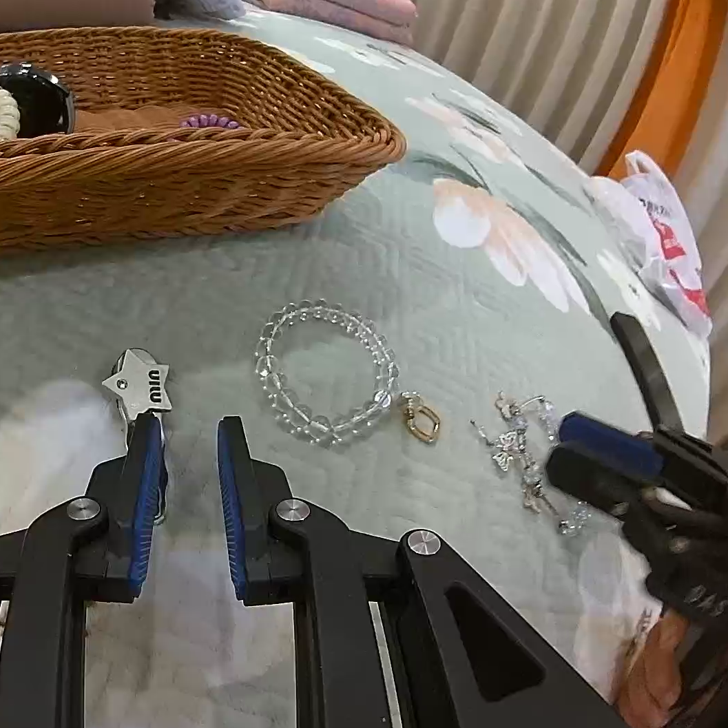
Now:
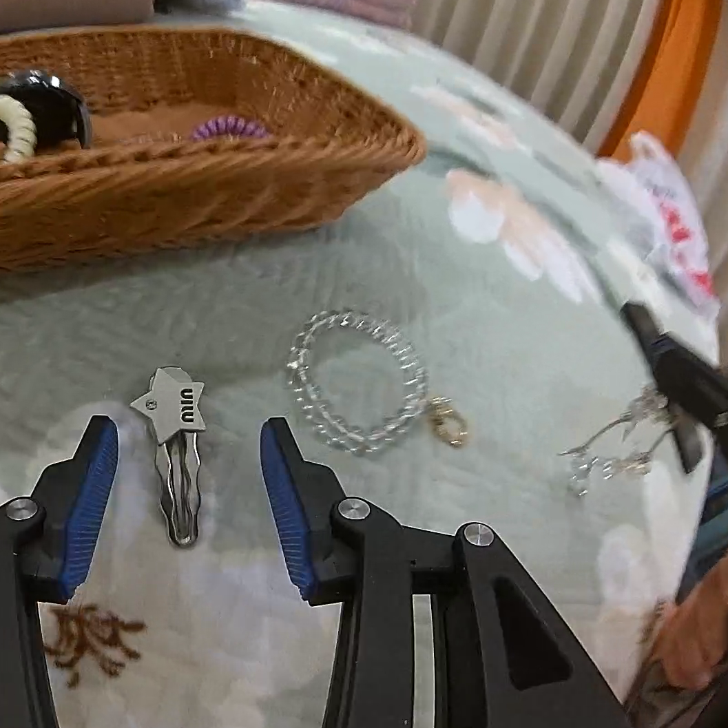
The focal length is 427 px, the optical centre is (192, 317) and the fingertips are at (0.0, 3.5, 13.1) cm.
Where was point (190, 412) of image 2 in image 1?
[158, 393]
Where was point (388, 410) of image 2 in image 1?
[356, 402]
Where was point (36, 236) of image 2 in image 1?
[14, 218]
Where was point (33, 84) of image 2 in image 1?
[21, 74]
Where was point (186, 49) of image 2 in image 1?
[177, 51]
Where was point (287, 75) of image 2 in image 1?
[275, 77]
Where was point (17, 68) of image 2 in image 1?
[11, 62]
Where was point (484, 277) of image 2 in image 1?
[466, 280]
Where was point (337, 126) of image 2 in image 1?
[320, 126]
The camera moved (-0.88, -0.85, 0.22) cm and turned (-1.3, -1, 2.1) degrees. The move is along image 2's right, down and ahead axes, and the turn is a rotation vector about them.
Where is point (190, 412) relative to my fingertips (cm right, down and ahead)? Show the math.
Same point in image 1: (158, 393)
Lens distortion: small
Without the rotation = (158, 393) rotated by (1.3, 1, -2.1) degrees = (168, 384)
Parallax in y = 384 - 412 = -28 px
Pixels from centre = 384 - 317 = 67 px
Depth = (focal length · move down - pixels from centre · move ahead) / parallax = (427 · (-0.85) - 67 · 0.22) / (-28) = (-362.95 - 14.74) / (-28) = -377.69 / (-28) = 13.5 cm
Right of the camera = (x - centre x) · depth / focal length = (190 - 192) · 13.5 / 427 = -0.1 cm
Down from the camera = (y - centre y) · depth / focal length = (412 - 317) · 13.5 / 427 = 3.0 cm
From the fingertips = (right, down, depth) - fingertips = (-0.1, 3.0, 13.5) - (0.0, 3.5, 13.1) = (-0.1, -0.5, 0.4) cm
Would closing now pinch that exact spot? maybe
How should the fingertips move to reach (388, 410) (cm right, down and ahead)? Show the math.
Same point in image 1: (356, 402)
Lens distortion: too large to triangulate
Depth by eye ≈ 14.5 cm
Right of the camera ≈ 7.3 cm
Down from the camera ≈ 3.5 cm
From the fingertips = (right, down, depth) - fingertips = (7.3, 3.5, 14.5) - (0.0, 3.5, 13.1) = (7.3, 0.0, 1.4) cm
Would closing now pinch that exact spot? no
